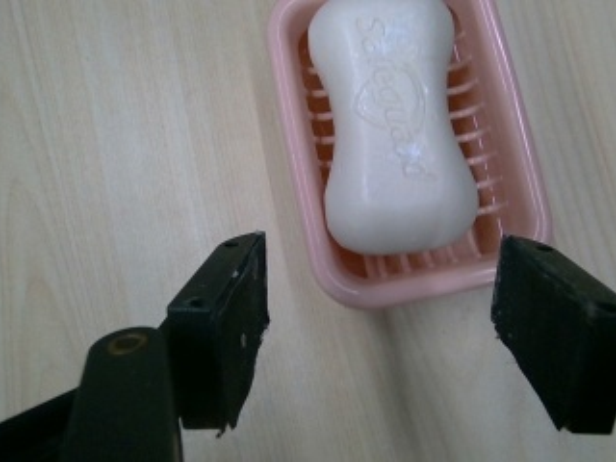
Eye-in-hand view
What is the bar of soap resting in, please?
A pink soap dish
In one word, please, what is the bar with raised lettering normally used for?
Washing
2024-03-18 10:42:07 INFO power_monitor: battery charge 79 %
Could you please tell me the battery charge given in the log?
79 %
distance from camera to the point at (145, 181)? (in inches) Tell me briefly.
The point at (145, 181) appears at a camera distance of 7.4 inches.
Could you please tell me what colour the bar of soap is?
White
